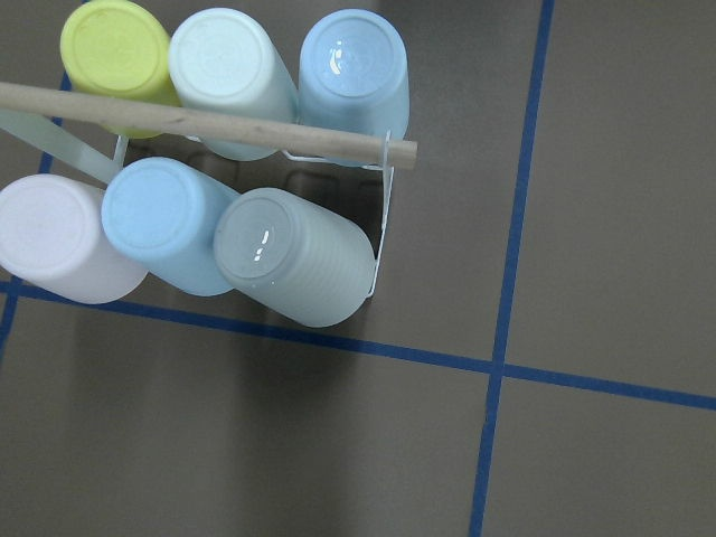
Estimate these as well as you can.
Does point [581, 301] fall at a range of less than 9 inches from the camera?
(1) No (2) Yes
1

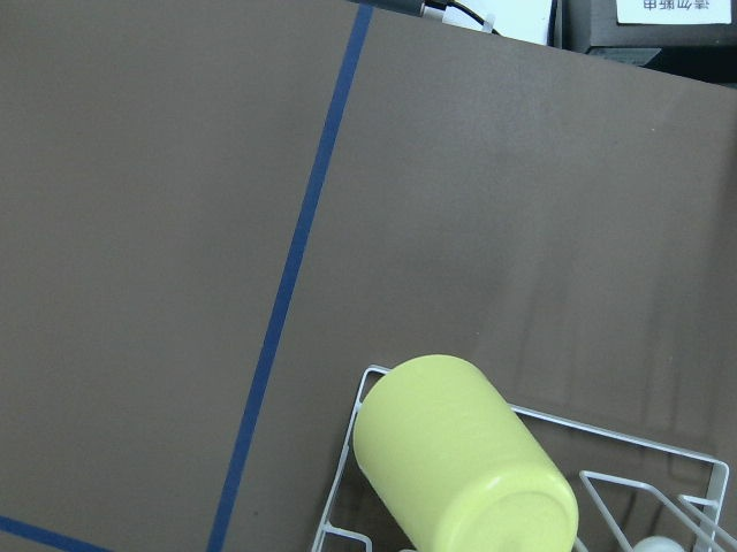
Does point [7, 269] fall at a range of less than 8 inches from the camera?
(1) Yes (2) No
2

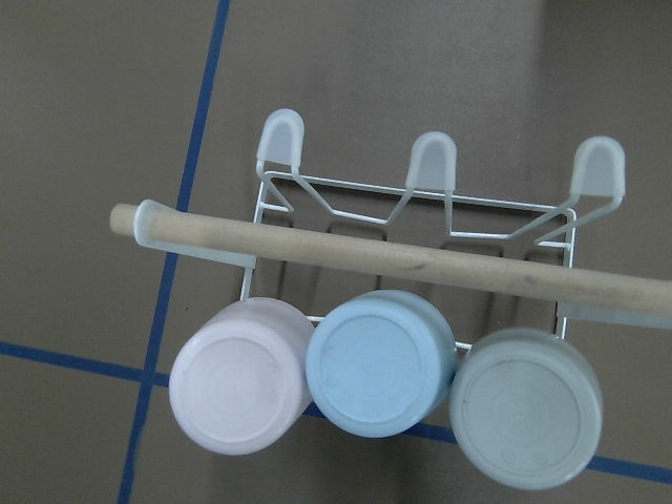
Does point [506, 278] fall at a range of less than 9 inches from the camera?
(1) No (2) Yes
2

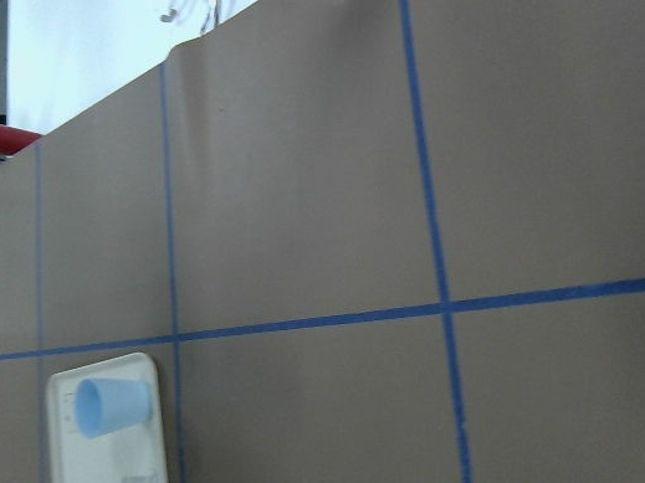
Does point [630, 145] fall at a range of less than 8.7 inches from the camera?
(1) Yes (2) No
2

